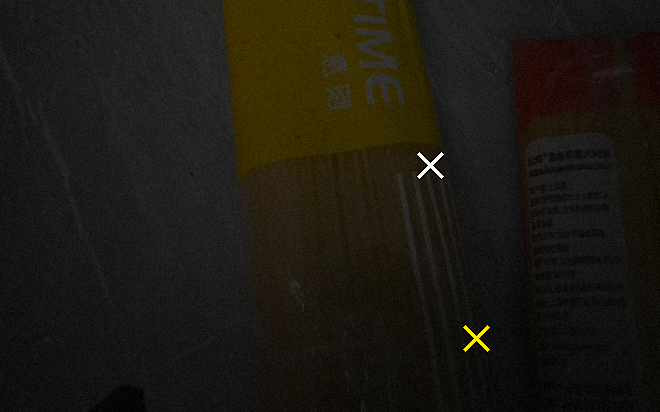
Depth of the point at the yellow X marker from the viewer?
The camera is 17.2cm from the point at the yellow X marker.

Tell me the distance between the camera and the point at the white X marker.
Maybe 18.5cm.

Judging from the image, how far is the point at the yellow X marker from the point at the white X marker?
Just about 5.8cm.

